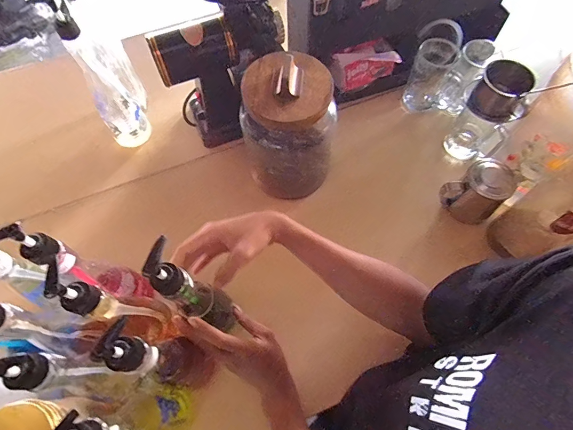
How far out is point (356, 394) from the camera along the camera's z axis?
0.49 metres

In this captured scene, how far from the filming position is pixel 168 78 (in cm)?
54.7

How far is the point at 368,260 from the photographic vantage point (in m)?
0.48

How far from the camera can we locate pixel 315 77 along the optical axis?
19.35 inches

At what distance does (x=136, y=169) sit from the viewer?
690 millimetres

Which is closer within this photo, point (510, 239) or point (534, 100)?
point (534, 100)

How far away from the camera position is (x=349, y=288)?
0.49 meters

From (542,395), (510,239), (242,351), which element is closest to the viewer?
(542,395)

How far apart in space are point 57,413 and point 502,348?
43.7cm

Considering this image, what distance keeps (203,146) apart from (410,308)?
47.3 cm

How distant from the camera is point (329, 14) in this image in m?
0.58

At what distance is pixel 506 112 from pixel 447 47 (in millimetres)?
180

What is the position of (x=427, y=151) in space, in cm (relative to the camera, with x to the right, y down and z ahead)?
(27.7, -12.4, 70.2)

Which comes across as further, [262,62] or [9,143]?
[9,143]

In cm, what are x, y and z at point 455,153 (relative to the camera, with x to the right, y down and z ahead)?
(32.3, -11.7, 68.1)

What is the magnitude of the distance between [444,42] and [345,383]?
59.8 cm

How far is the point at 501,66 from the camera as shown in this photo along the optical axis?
556 millimetres

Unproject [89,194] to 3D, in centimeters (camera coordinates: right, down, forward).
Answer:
(-37.1, -3.9, 67.0)

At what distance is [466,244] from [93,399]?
60.0 cm

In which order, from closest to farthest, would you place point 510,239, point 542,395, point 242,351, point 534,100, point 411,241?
1. point 542,395
2. point 242,351
3. point 534,100
4. point 510,239
5. point 411,241

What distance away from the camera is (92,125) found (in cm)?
75.7
